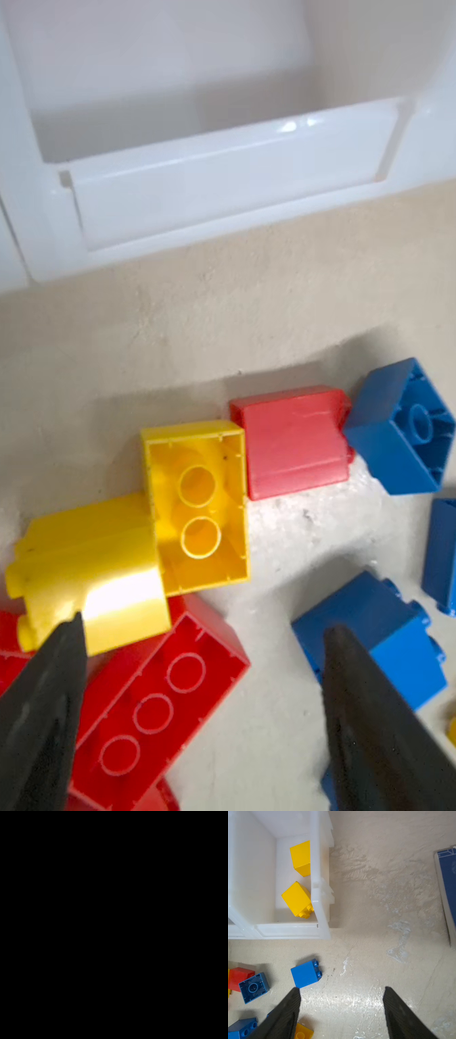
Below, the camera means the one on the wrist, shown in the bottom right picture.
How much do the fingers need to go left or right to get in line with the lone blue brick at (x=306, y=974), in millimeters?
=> 53 millimeters left
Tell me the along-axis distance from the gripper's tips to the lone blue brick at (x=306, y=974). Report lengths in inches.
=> ~3.3 inches
